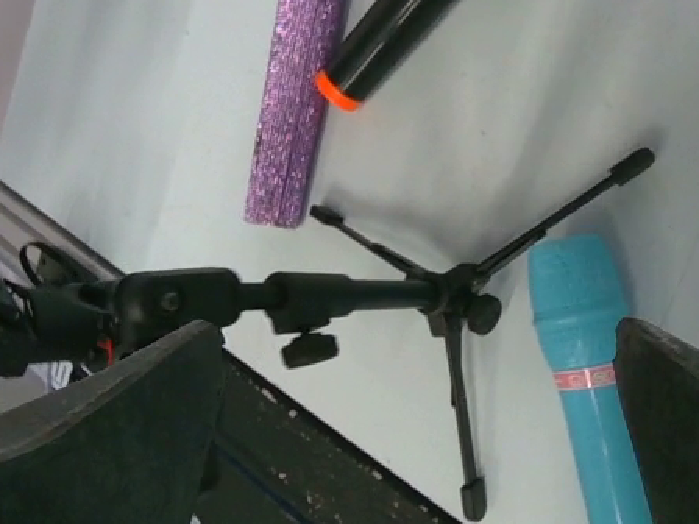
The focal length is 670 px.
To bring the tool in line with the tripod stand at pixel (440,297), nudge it right.
